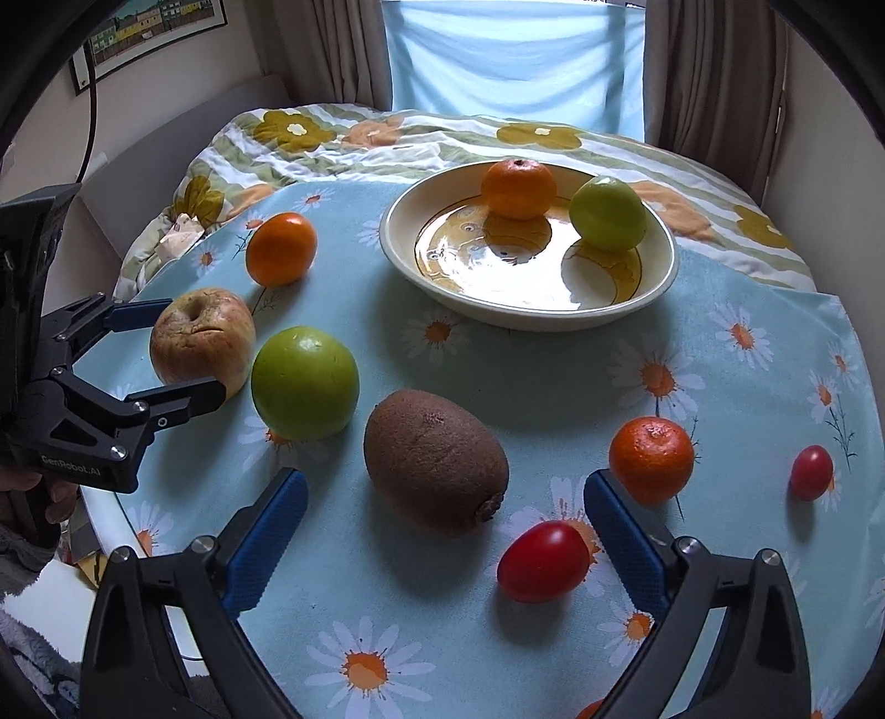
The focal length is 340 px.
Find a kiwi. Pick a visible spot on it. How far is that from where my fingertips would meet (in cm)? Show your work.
Where the fingertips would meet: at (446, 471), depth ≈ 12.9 cm
Kiwi: at (435, 460), depth ≈ 11.6 cm
Ahead = object depth − fingertip depth = 11.6 − 12.9 = -1.3 cm
Right of the fingertips ≈ -0.4 cm
Down from the fingertips ≈ -0.8 cm
Total distance = √(ahead² + right² + down²) = √((-1.3)² + (-0.4)² + (-0.8)²) = 1.6 cm
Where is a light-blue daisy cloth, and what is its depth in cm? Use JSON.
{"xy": [376, 618], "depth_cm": 11.4}
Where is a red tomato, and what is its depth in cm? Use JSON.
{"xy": [548, 560], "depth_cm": 10.1}
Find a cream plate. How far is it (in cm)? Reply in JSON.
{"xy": [505, 273], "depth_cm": 20.8}
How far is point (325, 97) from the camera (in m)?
1.09
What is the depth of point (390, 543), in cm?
13.3
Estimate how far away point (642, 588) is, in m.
0.06
